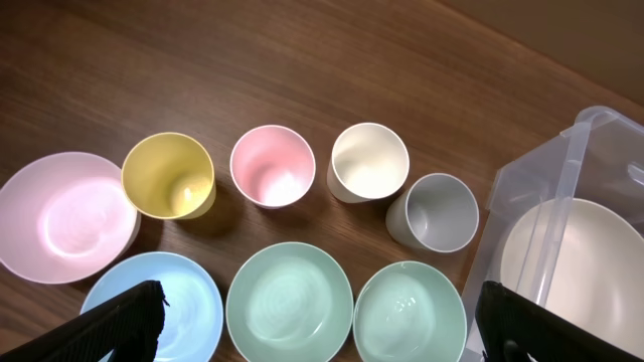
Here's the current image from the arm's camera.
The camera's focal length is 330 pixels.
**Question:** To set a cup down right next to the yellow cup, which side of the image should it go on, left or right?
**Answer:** left

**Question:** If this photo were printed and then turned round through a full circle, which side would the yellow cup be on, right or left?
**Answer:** left

